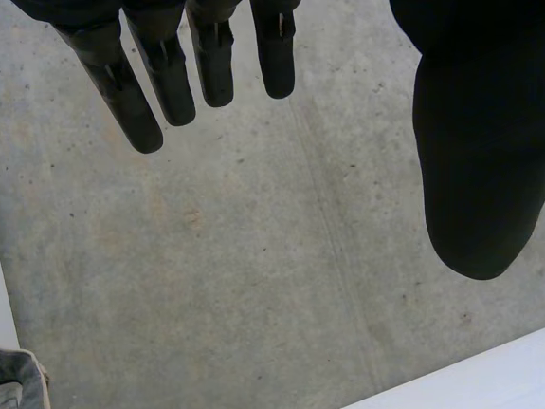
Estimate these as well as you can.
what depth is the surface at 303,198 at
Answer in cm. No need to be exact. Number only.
71

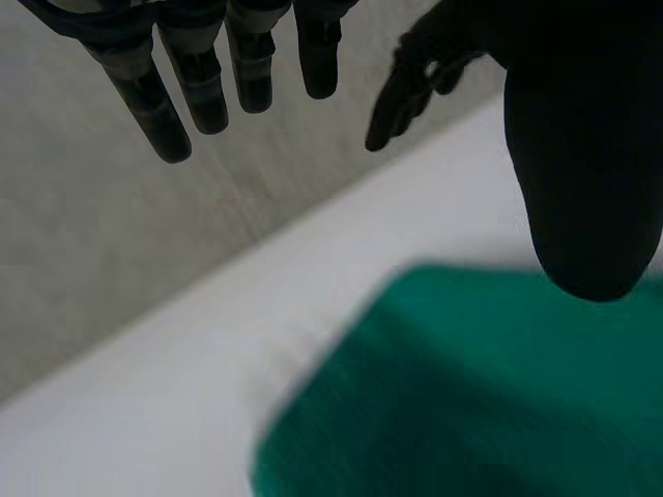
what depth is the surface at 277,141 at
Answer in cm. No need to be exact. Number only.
67

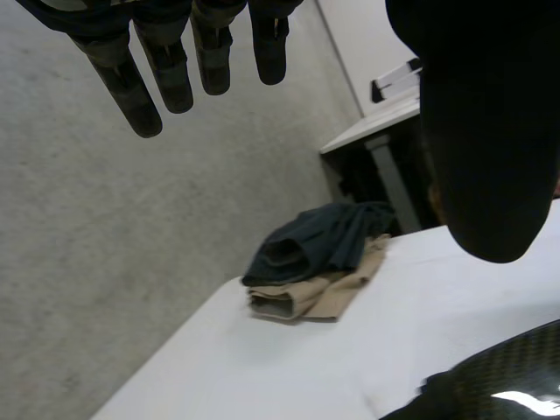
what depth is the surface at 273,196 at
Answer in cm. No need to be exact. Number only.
128

